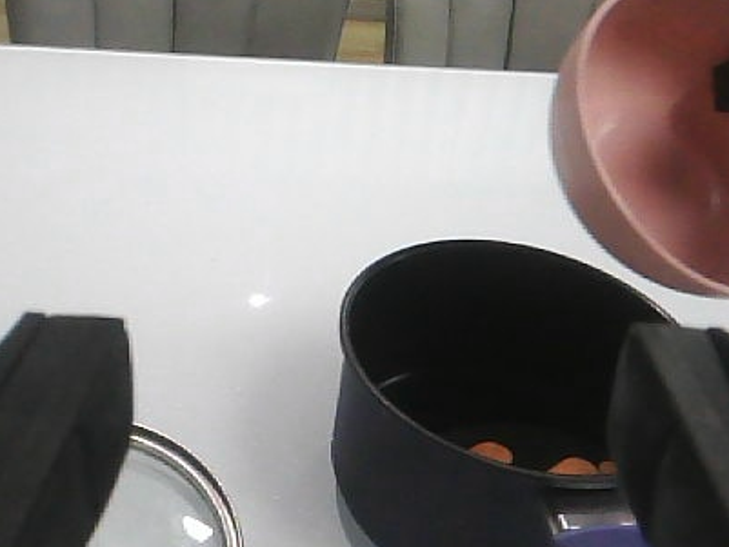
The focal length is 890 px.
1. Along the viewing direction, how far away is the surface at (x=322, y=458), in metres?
0.458 m
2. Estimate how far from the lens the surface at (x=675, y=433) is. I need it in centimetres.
9.4 cm
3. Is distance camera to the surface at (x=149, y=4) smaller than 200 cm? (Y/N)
Y
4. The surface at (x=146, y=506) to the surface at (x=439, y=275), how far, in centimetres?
18.2 cm
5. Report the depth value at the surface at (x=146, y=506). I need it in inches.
16.6 in
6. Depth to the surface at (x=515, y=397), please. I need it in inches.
19.8 in
